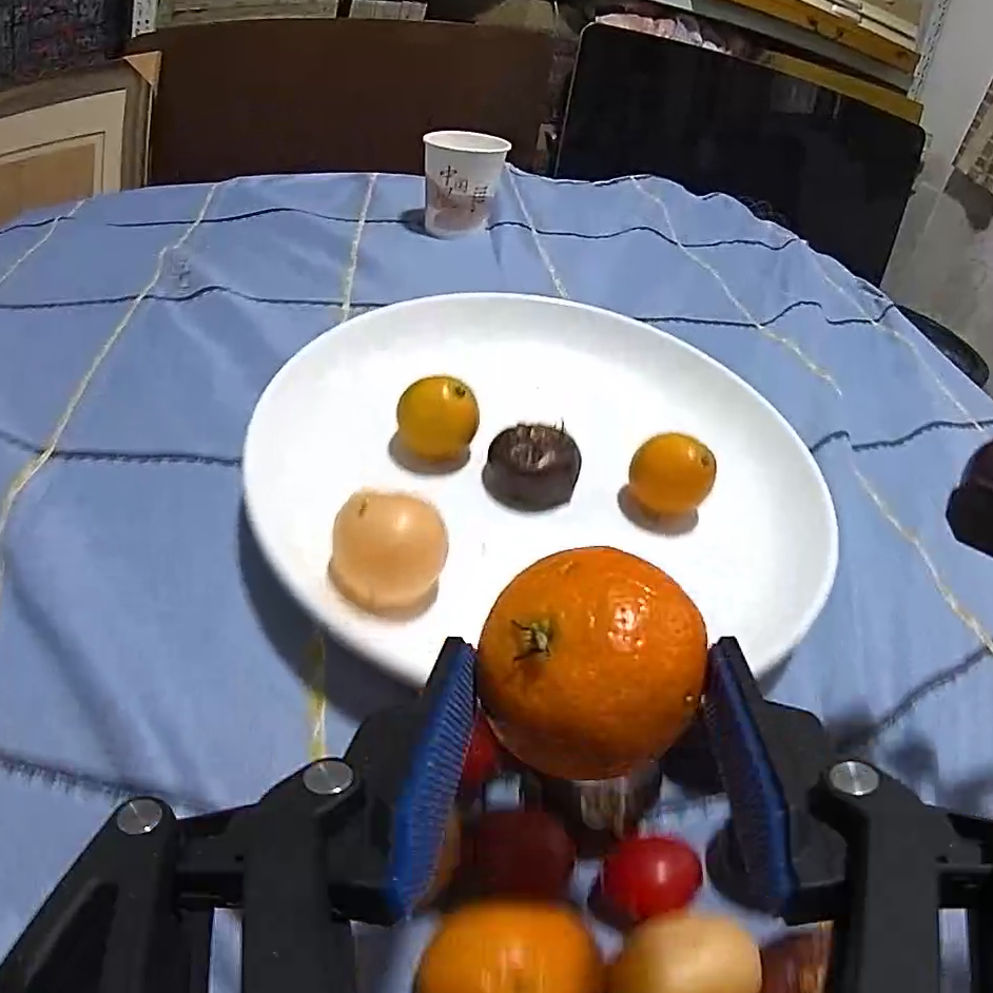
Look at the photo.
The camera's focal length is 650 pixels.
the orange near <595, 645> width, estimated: 0.04 metres.
